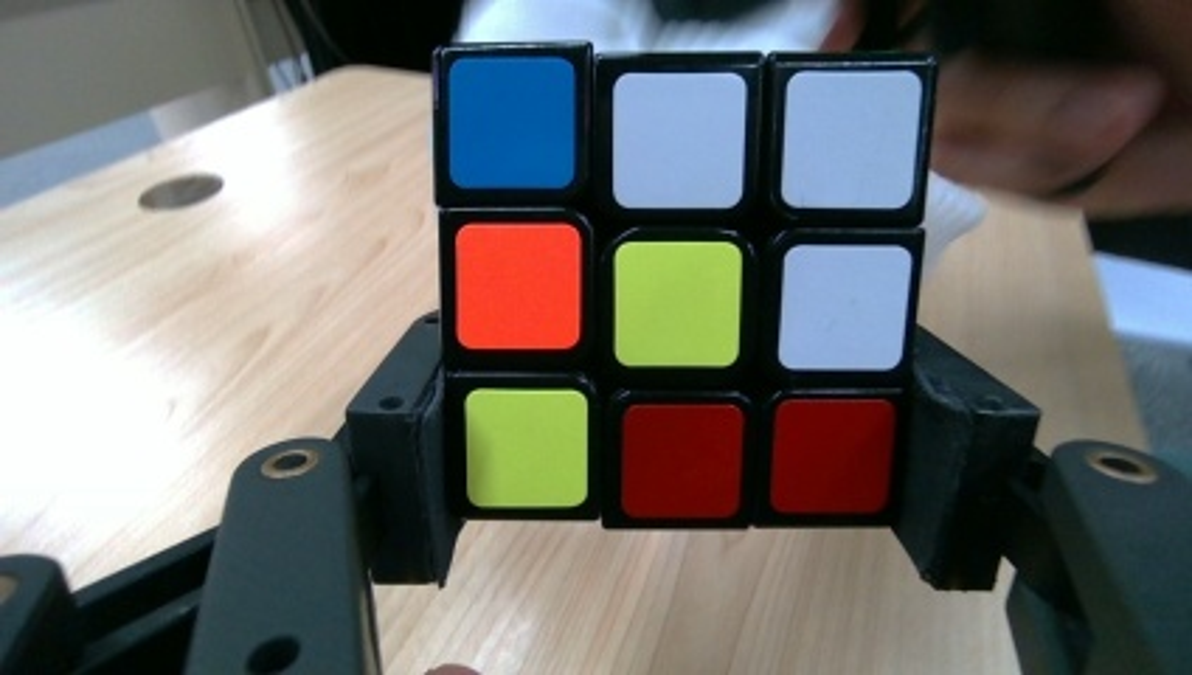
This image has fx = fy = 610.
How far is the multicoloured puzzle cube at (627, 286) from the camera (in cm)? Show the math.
Actual size ~ 6.1 cm
Endpoints: (443, 280), (915, 296)
Size in the image = sqrt((915 - 443)**2 + (296 - 280)**2) = 472 px
Distance = focal length * actual size / size in the image = 610 * 6.1 / 472 = 7.9 cm
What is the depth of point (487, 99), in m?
0.074
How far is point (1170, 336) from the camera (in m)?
1.131
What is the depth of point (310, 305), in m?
0.295
